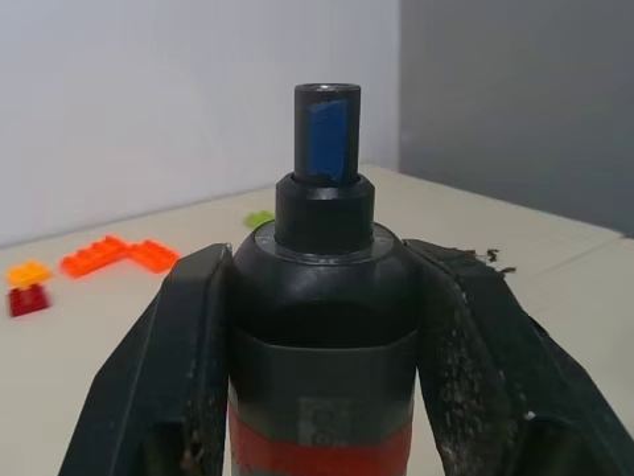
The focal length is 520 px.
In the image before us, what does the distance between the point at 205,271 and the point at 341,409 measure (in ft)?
0.100

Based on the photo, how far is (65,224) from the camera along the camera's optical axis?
1.940ft

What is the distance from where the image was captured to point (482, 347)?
2.66 inches

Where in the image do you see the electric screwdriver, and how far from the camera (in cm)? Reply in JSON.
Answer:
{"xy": [322, 328], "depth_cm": 8.0}

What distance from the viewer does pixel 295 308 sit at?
8.0 centimetres

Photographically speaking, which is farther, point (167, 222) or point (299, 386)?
point (167, 222)

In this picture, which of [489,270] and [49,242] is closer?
[489,270]

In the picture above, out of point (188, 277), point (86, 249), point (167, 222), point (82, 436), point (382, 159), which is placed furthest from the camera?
point (382, 159)

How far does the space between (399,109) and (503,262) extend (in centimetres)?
43.0

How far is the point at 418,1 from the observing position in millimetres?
784

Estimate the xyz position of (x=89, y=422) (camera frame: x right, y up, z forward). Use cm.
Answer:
(-2.7, -2.2, 6.1)

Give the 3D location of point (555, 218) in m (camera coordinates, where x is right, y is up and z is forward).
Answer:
(0.270, 0.022, 0.615)

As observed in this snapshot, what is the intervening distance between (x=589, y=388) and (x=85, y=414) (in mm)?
61

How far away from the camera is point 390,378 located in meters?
0.085

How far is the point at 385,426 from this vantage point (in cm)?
8.8

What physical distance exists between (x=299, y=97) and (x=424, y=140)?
79.5 cm

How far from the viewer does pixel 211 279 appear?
0.081m

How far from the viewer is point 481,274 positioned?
8.0 centimetres
